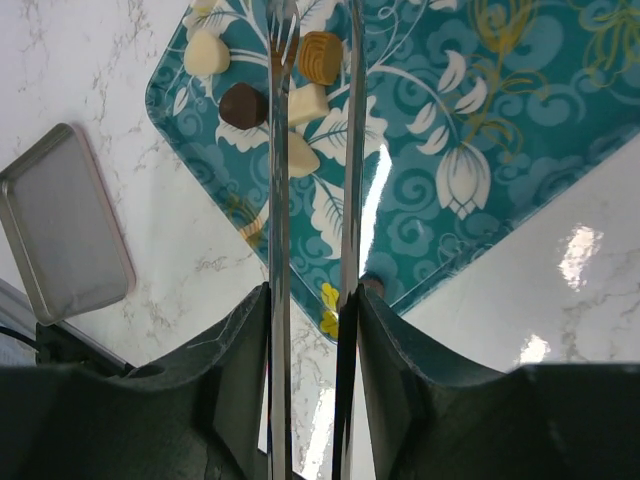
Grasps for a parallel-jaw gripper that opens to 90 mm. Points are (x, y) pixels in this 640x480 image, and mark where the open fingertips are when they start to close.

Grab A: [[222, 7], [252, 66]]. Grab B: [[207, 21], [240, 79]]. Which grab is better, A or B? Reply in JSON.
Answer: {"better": "B", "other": "slips"}

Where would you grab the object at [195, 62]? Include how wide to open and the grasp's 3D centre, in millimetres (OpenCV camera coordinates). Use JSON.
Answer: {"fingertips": [[206, 94], [221, 20]], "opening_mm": 54, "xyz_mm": [-78, -136, 291]}

